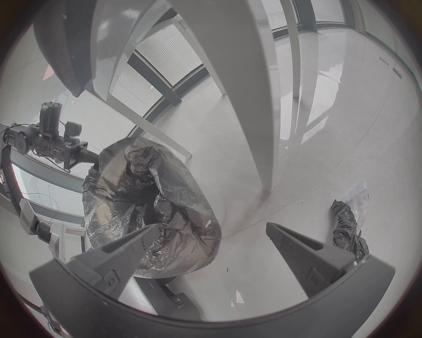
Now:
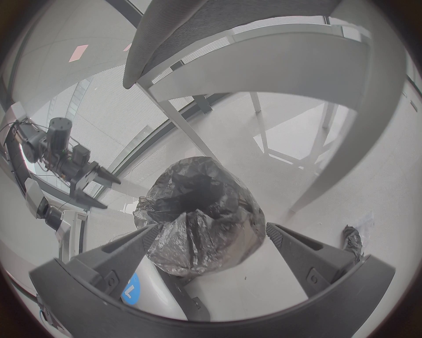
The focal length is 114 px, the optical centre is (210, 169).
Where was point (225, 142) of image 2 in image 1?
[193, 130]
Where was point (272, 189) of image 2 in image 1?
[242, 170]
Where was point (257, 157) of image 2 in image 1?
[225, 139]
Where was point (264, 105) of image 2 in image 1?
hidden
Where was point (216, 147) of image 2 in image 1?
[186, 137]
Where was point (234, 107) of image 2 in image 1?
[202, 95]
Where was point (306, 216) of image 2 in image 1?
[284, 194]
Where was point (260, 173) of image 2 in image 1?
[229, 155]
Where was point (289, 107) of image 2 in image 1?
hidden
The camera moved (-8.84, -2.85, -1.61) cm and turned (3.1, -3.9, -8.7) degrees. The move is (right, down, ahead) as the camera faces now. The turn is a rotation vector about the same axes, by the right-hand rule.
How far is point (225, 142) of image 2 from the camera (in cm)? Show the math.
Match in image 1: (193, 130)
Lens distortion: small
Corrected for the turn = (193, 130) rotated by (-3.1, 3.9, 8.7) degrees = (207, 135)
Disparity in x = 207 − 225 = -18 px
Pixels from centre = 207 − 210 = -3 px
Depth = (focal length × move right − pixels from centre × move ahead) ÷ disparity = (114 × (-8.84) − (-3) × (-1.61)) ÷ (-18) = (-1007.76 − 4.83) ÷ (-18) = -1012.59 ÷ (-18) = 56.3 cm
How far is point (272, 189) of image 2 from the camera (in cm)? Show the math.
Match in image 1: (242, 170)
Lens distortion: too large to triangulate
Depth ≈ 35.4 cm
